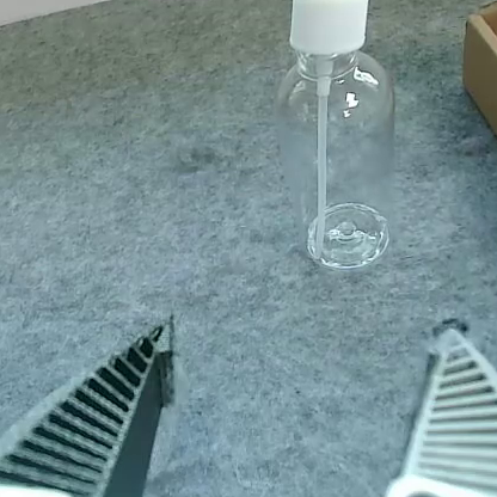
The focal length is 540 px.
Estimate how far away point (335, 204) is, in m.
0.21
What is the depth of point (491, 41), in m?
0.25
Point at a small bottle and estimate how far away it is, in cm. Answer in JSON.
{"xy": [336, 93], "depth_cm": 17.7}
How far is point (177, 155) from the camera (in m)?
0.32
